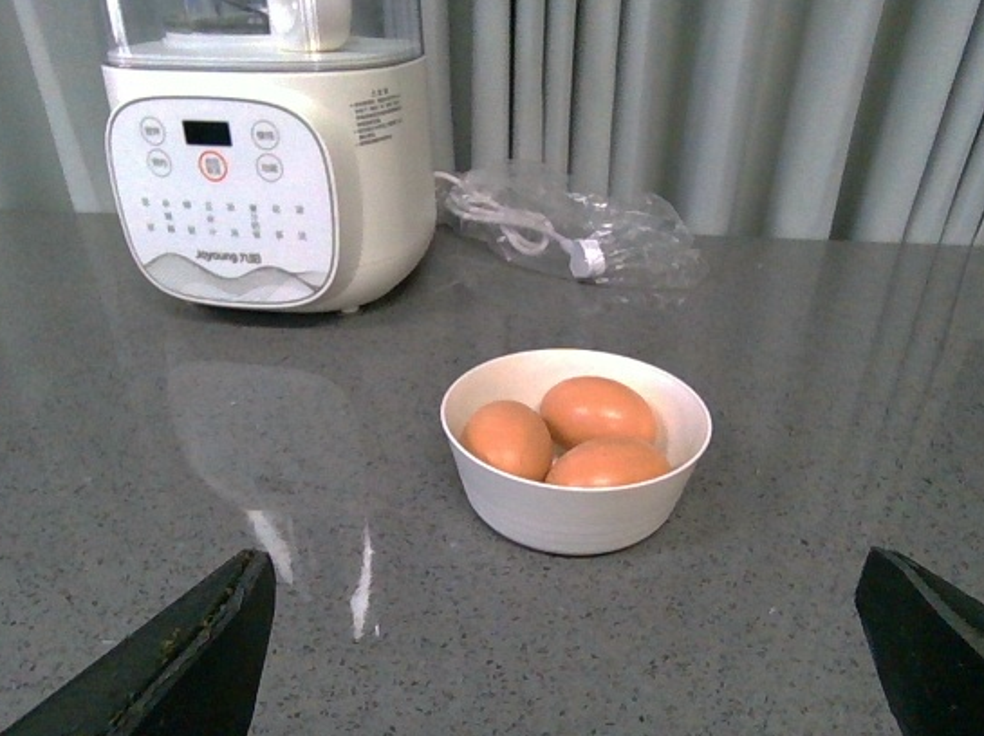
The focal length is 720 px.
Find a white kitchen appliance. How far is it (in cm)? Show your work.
Location: (269, 165)
Edge pixels: (107, 143), (428, 132)
Size in the image = sqrt((428 - 107)^2 + (143 - 132)^2) = 321 px
Real size: about 20.8 cm
Depth = focal length * real size / size in the image = 720 * 20.8 / 321 = 46.7 cm
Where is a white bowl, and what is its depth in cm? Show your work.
Location: (551, 518)
Edge pixels: (452, 451), (703, 451)
Size in the image = 703 - 452 = 251 px
Real size: about 10.6 cm
Depth = focal length * real size / size in the image = 720 * 10.6 / 251 = 30.4 cm
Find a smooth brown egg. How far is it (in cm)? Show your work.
Location: (506, 435)
Edge pixels: (471, 416), (550, 456)
Size in the image = sqrt((550 - 471)^2 + (456 - 416)^2) = 89 px
Real size: about 4.0 cm
Depth = focal length * real size / size in the image = 720 * 4.0 / 89 = 32.4 cm
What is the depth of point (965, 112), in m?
0.629
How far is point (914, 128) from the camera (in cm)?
64.4
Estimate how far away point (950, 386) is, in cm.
43.9
